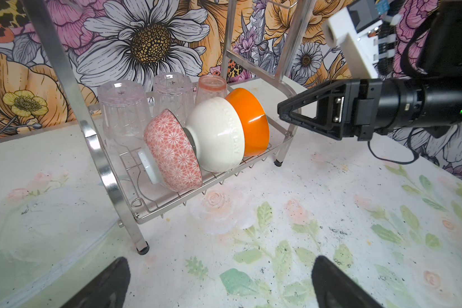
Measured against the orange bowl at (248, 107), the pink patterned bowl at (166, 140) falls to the left in the image.
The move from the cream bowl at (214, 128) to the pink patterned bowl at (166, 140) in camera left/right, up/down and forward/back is 0.056 metres to the left, 0.018 metres down and 0.033 metres back.
